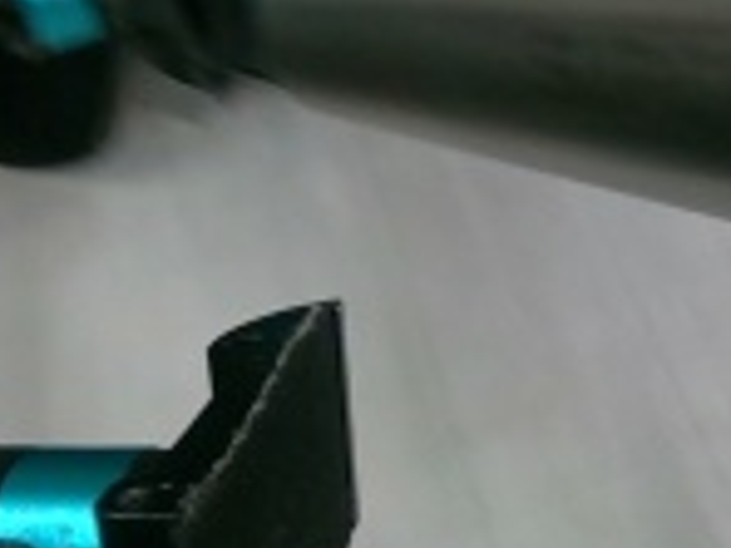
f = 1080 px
In camera coordinates, the surface at (367,190) has a depth of 28 centimetres.
From the surface at (175,298) to the surface at (565,224) it is 10 centimetres.
Given the surface at (555,308) and the surface at (689,501), the farther one from the lens is the surface at (555,308).
Looking through the camera, the surface at (565,224) is about 26 centimetres away.
The surface at (274,412) lies at roughly 9 centimetres from the camera.
Measured from the camera, the surface at (175,298) is 28 centimetres away.
The photo places the surface at (244,56) at a depth of 18 centimetres.
Going straight from the surface at (689,501) to the surface at (367,190) covers 12 centimetres.
